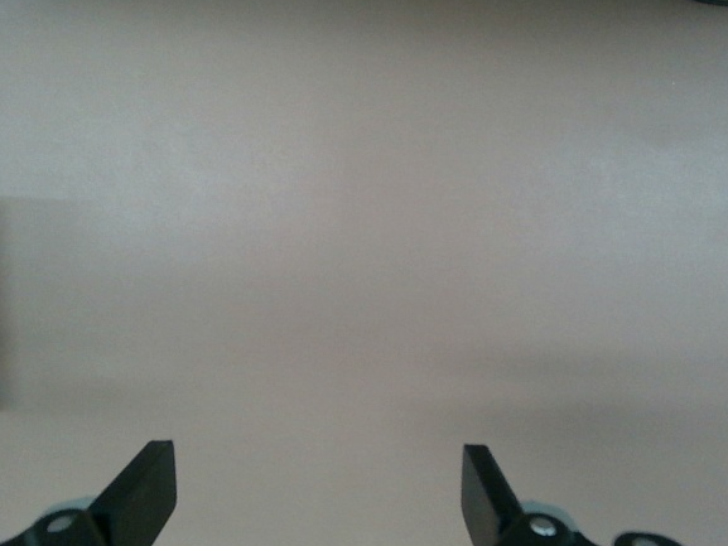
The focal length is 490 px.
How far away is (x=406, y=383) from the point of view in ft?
1.87

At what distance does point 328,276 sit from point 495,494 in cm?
45.2

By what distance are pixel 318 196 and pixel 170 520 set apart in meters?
0.43

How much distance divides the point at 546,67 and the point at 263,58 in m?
0.32

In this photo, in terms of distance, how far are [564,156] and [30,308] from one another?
643mm

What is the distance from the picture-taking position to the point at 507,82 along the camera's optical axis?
54.7cm

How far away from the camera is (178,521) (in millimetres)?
581

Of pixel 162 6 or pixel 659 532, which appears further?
pixel 659 532

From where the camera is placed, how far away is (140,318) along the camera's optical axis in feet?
1.85

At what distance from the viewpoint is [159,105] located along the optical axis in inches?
21.65

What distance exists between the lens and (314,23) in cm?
54.3

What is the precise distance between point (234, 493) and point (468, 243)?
407 millimetres

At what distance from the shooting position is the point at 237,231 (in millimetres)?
559

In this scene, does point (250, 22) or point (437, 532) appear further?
point (437, 532)

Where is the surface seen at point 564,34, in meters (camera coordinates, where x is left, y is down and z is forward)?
(-0.223, -0.265, 0.544)

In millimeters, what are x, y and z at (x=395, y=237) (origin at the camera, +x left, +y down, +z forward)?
(-36, -40, 559)

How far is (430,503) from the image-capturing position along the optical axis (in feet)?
1.90

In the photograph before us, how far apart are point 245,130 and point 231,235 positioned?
12.0 cm

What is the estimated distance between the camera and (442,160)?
553mm

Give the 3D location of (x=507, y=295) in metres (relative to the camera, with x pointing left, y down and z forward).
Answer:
(-0.165, 0.026, 0.563)
